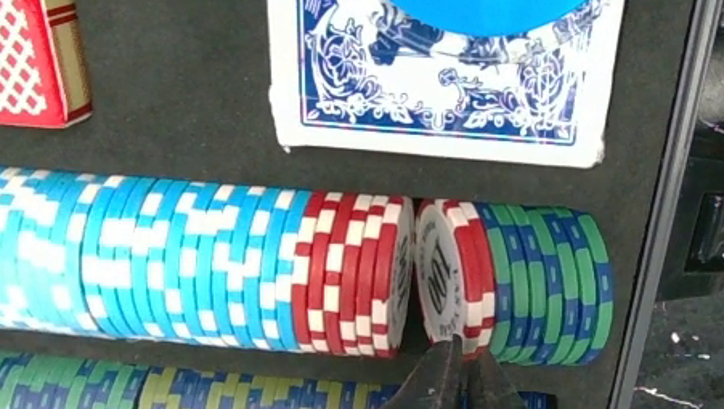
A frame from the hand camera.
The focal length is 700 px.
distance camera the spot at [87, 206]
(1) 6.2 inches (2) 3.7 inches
1
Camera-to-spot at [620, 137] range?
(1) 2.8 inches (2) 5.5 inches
2
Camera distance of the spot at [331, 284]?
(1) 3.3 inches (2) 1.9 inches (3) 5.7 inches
3
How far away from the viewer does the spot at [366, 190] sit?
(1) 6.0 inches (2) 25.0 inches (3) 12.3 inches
1
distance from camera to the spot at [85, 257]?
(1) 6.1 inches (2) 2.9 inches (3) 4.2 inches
1
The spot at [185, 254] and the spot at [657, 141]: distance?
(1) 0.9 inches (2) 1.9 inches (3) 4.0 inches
3
